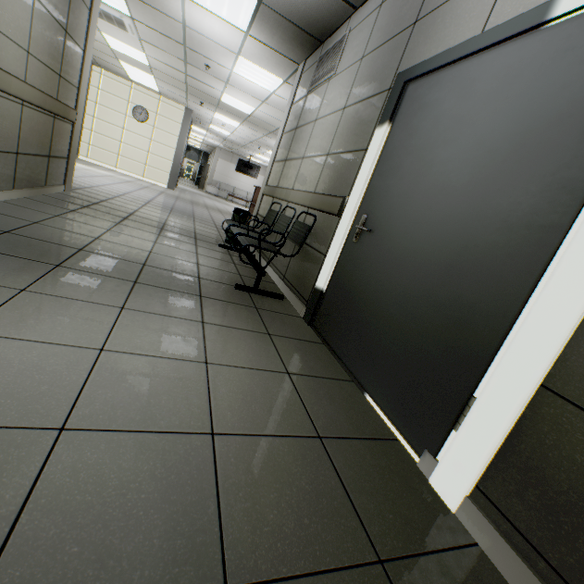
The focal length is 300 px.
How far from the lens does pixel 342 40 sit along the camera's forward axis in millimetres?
3591

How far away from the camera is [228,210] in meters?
12.9

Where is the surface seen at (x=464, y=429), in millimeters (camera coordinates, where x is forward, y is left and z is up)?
(1266, -737, -589)

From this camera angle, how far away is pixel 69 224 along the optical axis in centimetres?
312

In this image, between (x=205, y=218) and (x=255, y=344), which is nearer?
(x=255, y=344)

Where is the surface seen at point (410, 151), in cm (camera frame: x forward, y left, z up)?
(200, -81, 96)

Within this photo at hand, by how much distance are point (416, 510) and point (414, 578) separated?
0.28 metres

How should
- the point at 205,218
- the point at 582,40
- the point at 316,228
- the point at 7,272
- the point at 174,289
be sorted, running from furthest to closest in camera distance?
the point at 205,218
the point at 316,228
the point at 174,289
the point at 7,272
the point at 582,40

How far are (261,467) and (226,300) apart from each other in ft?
5.54

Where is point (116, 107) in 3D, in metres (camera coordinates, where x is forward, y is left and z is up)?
(11.32, 6.72, 7.04)

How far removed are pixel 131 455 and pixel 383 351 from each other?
1.38 m

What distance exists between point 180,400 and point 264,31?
5554 millimetres

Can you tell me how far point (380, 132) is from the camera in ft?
7.76

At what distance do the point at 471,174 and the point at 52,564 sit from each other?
210 centimetres

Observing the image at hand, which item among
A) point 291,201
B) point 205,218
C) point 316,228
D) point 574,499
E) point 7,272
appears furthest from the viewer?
point 205,218

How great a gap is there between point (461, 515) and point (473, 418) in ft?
1.27

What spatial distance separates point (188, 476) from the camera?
987mm

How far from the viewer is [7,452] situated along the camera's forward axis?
87 cm

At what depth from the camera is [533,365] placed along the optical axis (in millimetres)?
1091

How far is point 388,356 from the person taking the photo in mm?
1769

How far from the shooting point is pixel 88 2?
3.88 meters

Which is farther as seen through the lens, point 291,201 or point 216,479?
point 291,201

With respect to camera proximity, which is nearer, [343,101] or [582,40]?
[582,40]
